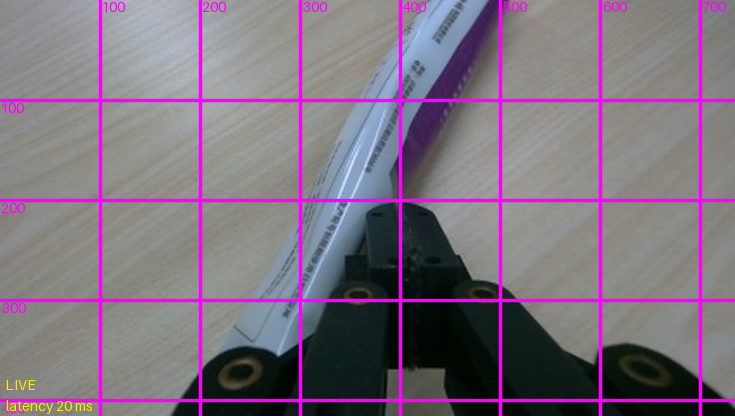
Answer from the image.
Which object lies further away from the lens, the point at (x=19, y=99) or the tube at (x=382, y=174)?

the point at (x=19, y=99)

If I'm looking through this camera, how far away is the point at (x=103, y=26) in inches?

approximately 7.4 inches

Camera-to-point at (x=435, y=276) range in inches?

approximately 3.0 inches

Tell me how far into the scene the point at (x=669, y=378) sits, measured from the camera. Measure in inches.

approximately 2.1 inches

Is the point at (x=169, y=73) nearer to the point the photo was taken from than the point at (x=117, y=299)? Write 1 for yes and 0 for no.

0

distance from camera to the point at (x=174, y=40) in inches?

approximately 7.0 inches

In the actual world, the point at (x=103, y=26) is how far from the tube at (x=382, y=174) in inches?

approximately 7.1 inches

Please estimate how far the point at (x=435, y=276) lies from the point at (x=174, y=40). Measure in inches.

approximately 6.9 inches

